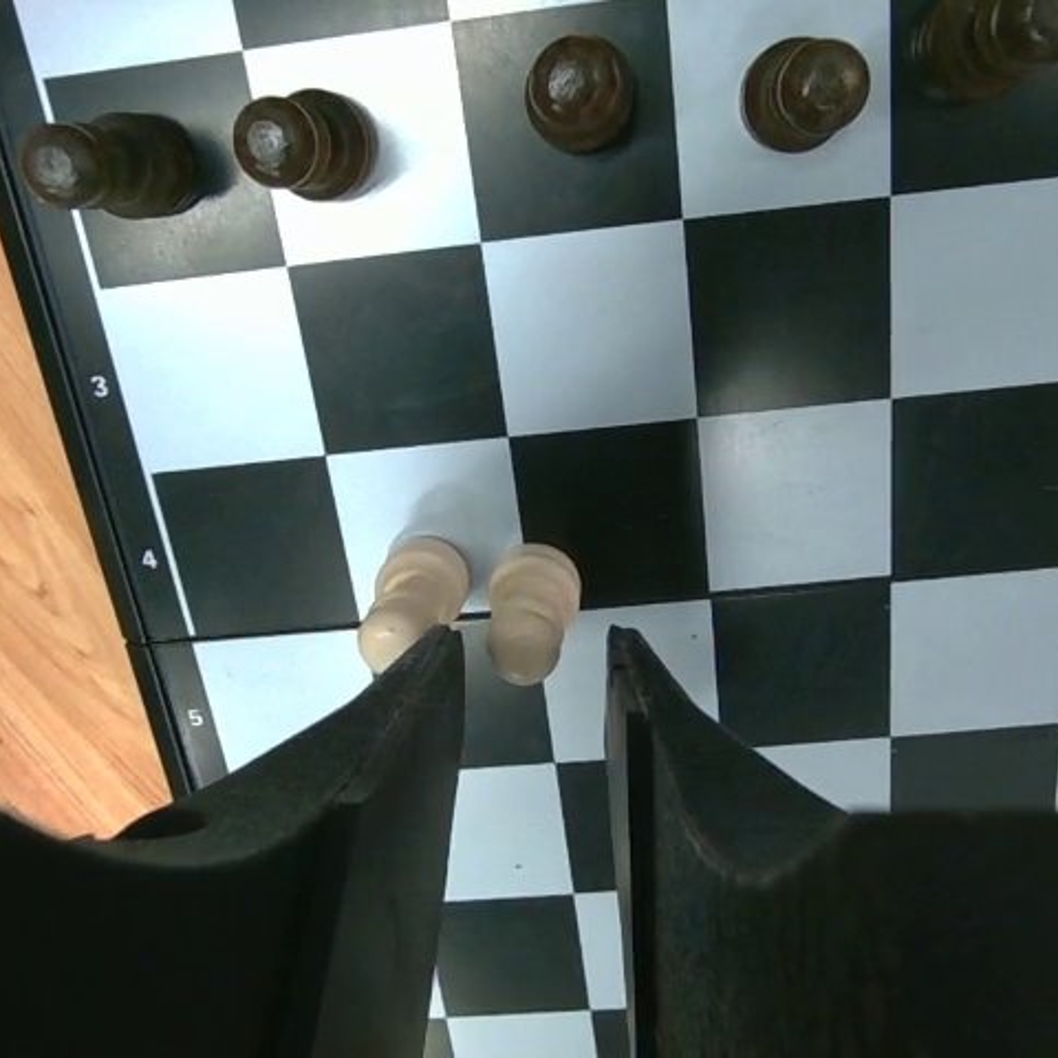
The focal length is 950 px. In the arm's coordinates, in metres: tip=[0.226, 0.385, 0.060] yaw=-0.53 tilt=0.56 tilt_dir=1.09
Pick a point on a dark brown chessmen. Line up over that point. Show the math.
Dark brown chessmen: at (109, 164)
Going straight down, the gripper lands at: (533, 647)
Gap right in the image: about -0.056 m
Gap up in the image: about 0.072 m
Image right, in the arm's axes = (cos(yaw), sin(yaw)) = (cos(-0.53), sin(-0.53)) = (0.863, -0.506)
Image up, in the arm's axes = (-sin(yaw), cos(yaw)) = (0.506, 0.863)
Move = gap right * image right + gap up * image up = -0.056 * (0.863, -0.506) + 0.072 * (0.506, 0.863) = (-0.012, 0.090) m
Target = tip + move = (0.226, 0.385) + (-0.012, 0.090) = (0.214, 0.475) m
Distance to move = sqrt((-0.012)^2 + 0.090^2) = 0.091 m
Lined up already (within 0.02 m)? 0.091 >= 0.02, so no
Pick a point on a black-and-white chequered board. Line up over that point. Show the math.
Black-and-white chequered board: at (986, 408)
Going straight down, the gripper lands at: (533, 647)
Gap right in the image: about 0.073 m
Gap up in the image: about 0.035 m
Image right, in the arm's axes = (cos(yaw), sin(yaw)) = (cos(-0.53), sin(-0.53)) = (0.863, -0.506)
Image up, in the arm's axes = (-sin(yaw), cos(yaw)) = (0.506, 0.863)
Move = gap right * image right + gap up * image up = 0.073 * (0.863, -0.506) + 0.035 * (0.506, 0.863) = (0.081, -0.007) m
Target = tip + move = (0.226, 0.385) + (0.081, -0.007) = (0.307, 0.378) m
Distance to move = sqrt(0.081^2 + (-0.007)^2) = 0.081 m
Lined up already (within 0.02 m)? 0.081 >= 0.02, so no
